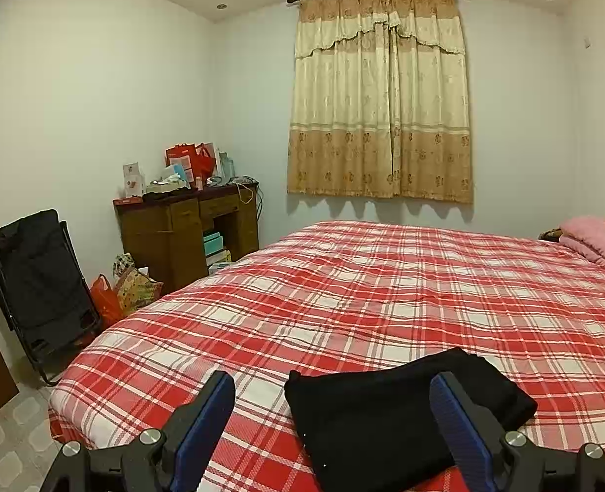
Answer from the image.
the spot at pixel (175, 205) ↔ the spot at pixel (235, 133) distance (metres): 1.234
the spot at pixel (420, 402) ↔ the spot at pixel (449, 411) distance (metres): 0.256
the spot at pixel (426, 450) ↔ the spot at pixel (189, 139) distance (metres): 2.820
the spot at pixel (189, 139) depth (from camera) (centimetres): 251.8
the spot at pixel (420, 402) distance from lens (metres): 0.299
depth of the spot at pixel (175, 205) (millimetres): 1799
